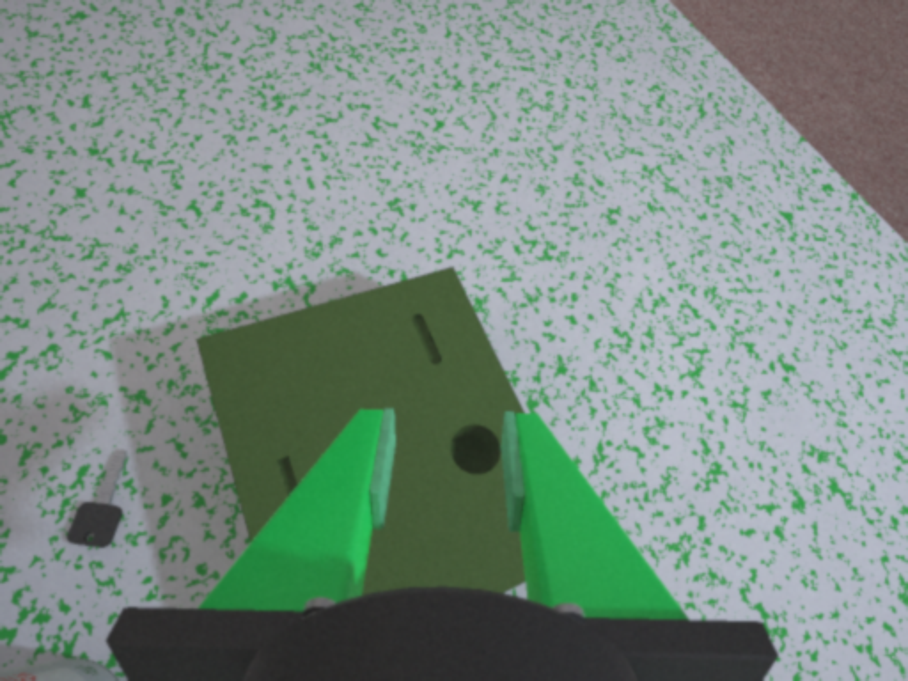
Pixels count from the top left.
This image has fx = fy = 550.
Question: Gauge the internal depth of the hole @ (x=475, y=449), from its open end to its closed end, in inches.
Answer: roughly 0.7 in

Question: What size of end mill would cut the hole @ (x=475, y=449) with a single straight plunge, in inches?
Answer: roughly 0.9 in

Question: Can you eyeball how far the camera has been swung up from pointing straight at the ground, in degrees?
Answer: roughly 27 deg

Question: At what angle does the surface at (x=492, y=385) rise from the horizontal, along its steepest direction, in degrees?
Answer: roughly 0 deg

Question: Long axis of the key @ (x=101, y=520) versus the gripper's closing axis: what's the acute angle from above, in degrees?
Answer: roughly 85 deg

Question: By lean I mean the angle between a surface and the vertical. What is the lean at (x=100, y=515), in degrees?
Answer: roughly 90 deg

